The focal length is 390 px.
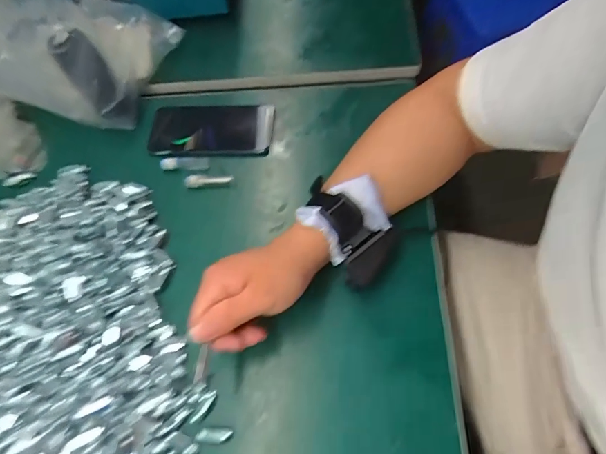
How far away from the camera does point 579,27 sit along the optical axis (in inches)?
10.89

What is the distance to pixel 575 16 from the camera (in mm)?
274

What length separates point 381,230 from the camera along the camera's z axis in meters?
0.38

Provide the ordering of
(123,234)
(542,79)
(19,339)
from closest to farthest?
(542,79) < (19,339) < (123,234)

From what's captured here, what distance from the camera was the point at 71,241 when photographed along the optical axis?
1.339 ft

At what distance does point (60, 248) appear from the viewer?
1.318 feet

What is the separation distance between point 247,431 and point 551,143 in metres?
0.37

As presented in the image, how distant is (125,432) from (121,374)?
4.9 centimetres

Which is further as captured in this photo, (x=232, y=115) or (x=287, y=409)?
(x=232, y=115)

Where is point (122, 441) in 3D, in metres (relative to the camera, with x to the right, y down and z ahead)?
(-0.156, 0.187, 0.340)

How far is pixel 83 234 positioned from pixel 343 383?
12.23 inches

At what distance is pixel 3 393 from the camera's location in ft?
1.09

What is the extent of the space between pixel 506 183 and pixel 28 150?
61.5 centimetres

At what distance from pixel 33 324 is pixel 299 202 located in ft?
0.93

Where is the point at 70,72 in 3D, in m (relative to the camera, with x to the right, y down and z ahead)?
(-0.266, -0.177, 0.450)

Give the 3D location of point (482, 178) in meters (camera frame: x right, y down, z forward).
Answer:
(0.233, -0.063, 0.508)

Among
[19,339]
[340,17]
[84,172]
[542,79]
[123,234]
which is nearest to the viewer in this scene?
[542,79]

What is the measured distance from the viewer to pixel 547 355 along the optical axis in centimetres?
45.6

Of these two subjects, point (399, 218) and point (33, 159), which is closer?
point (399, 218)

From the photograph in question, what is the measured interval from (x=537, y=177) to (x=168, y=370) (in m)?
0.48

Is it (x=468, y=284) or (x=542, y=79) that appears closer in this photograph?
(x=542, y=79)

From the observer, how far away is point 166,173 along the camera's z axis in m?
0.48

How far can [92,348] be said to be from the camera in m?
0.36
